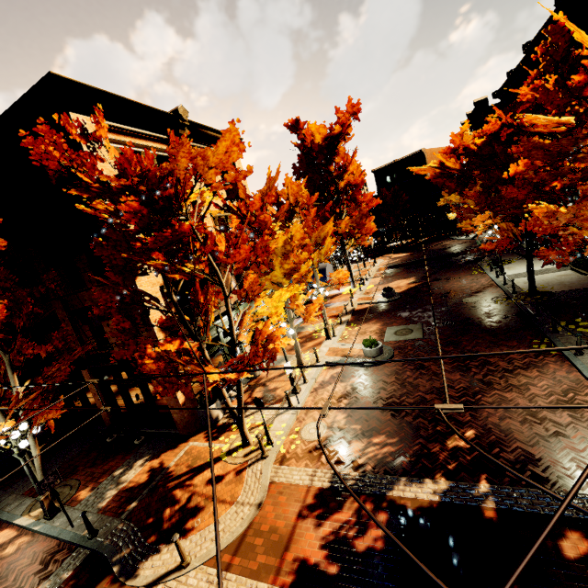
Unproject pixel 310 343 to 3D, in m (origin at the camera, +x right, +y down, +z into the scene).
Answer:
(1.05, 3.19, 19.11)

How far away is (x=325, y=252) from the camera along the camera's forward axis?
19688 mm

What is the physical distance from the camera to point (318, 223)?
2089 centimetres

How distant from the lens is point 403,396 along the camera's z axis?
11.4 metres

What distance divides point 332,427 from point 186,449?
591cm

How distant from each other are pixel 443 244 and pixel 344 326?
94.2ft

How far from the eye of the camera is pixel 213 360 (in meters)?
20.8

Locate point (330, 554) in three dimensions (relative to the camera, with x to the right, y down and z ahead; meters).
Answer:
(0.83, 5.94, 6.70)

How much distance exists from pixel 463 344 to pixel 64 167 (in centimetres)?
1632

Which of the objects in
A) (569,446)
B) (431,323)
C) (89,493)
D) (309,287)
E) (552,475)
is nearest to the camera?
(552,475)

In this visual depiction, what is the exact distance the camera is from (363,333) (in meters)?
18.6

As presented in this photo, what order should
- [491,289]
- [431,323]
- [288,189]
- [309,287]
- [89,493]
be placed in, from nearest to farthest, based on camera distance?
[89,493], [431,323], [288,189], [491,289], [309,287]

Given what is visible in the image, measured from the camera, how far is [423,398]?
36.2ft

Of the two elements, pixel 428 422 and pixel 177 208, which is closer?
pixel 177 208

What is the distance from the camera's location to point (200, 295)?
9969 millimetres

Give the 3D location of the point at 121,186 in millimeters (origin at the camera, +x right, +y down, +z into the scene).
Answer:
(-4385, -2748, 7484)

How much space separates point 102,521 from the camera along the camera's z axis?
9.34 meters

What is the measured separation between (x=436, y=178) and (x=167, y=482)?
84.1 ft

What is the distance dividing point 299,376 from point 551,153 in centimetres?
1158

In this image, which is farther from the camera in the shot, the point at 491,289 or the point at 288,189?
the point at 491,289

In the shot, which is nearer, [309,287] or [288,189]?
[288,189]

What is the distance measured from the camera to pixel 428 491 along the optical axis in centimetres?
750

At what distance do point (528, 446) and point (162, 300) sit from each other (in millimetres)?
13188
